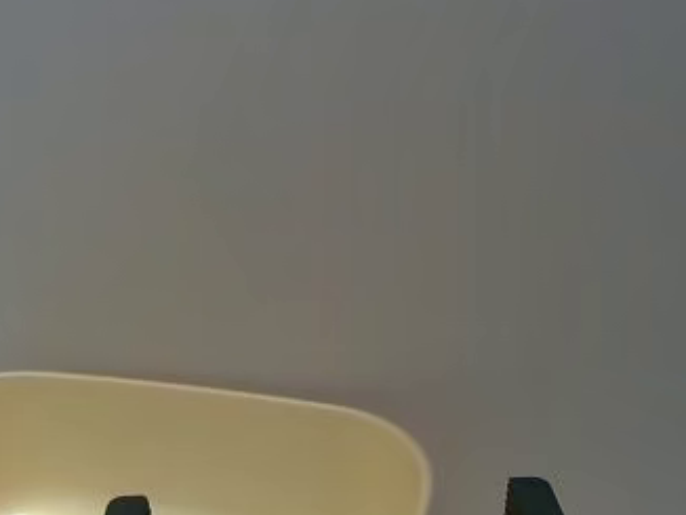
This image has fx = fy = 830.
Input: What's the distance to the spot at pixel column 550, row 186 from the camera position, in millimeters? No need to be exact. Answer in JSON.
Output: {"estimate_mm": 315}
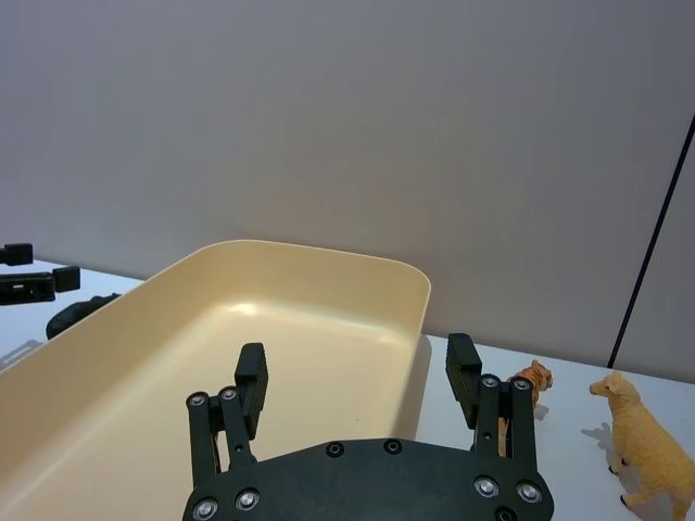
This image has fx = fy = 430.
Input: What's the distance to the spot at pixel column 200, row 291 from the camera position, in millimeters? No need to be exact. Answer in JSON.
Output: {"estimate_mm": 461}
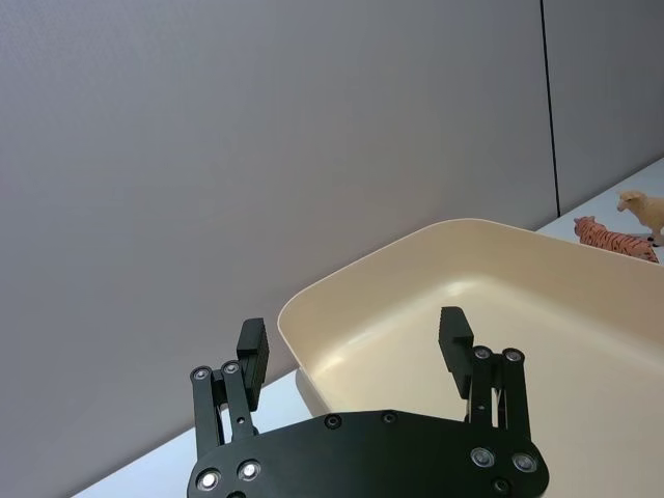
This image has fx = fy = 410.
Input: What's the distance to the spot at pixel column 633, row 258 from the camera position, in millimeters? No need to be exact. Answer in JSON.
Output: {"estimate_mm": 301}
